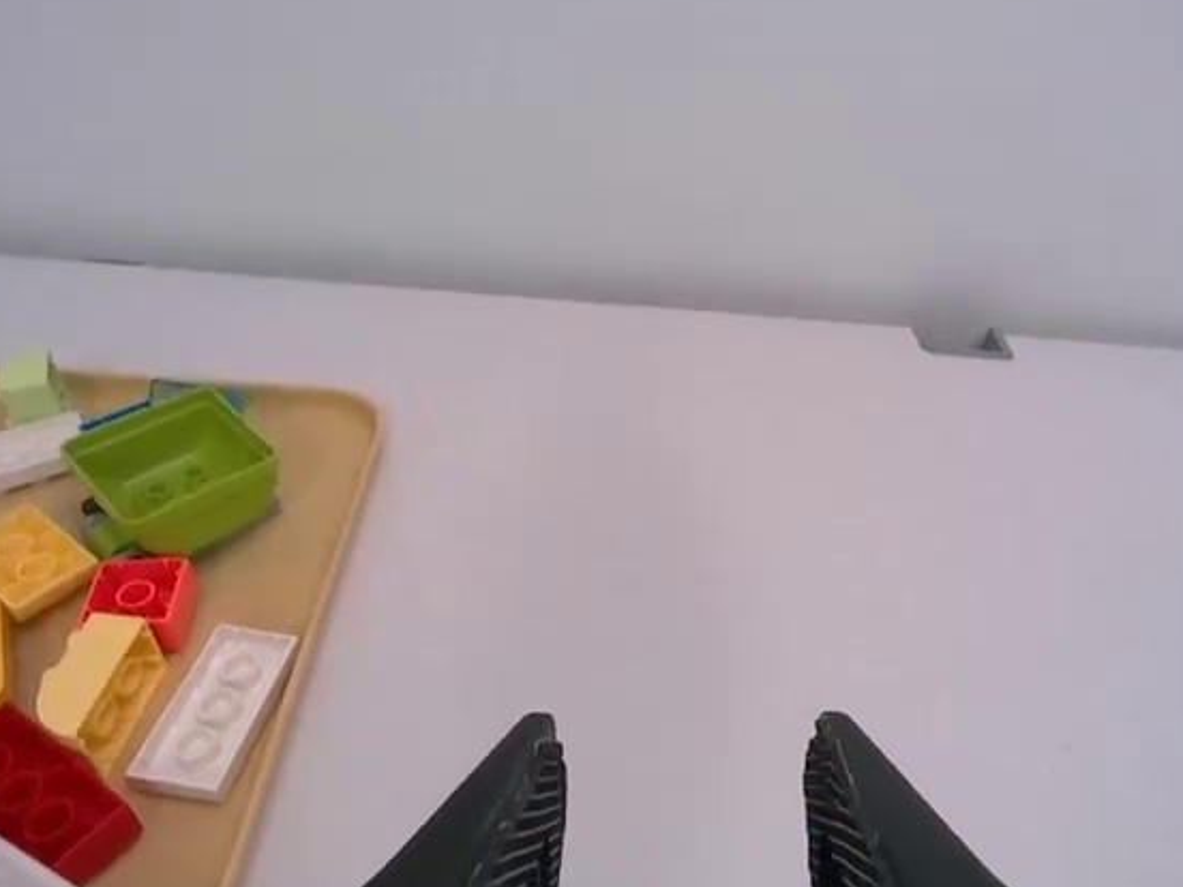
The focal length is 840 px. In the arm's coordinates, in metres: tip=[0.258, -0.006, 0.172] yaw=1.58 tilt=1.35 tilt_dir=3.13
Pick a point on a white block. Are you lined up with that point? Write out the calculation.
White block: pixel (215, 714)
Where the gripper would land if it went straight down: below the image
Error right in the image ≈ -0.153 m
Error up in the image ≈ 0.126 m
Image right, in the arm's axes = (cos(yaw), sin(yaw)) = (cos(1.58), sin(1.58)) = (-0.009, 1.000)
Image up, in the arm's axes = (-sin(yaw), cos(yaw)) = (-1.000, -0.009)
Move = error right · image right + error up · image up = -0.153 · (-0.009, 1.000) + 0.126 · (-1.000, -0.009) = (-0.125, -0.154) m
Target = tip + move = (0.258, -0.006) + (-0.125, -0.154) = (0.133, -0.160) m
Distance to move = √((-0.125)² + (-0.154)²) = 0.198 m
Lined up (within 0.02 m)? 0.198 ≥ 0.02, so no
